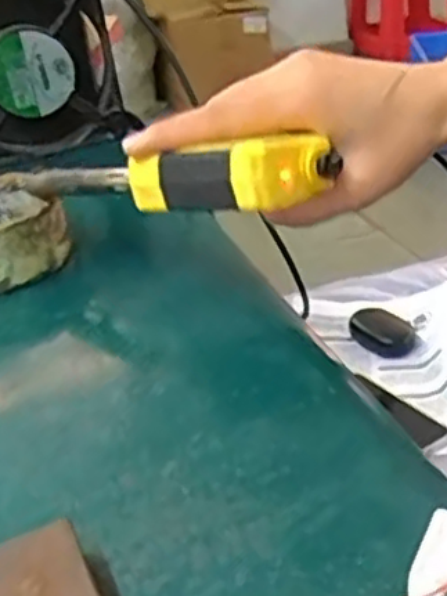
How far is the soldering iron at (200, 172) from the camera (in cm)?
41.8
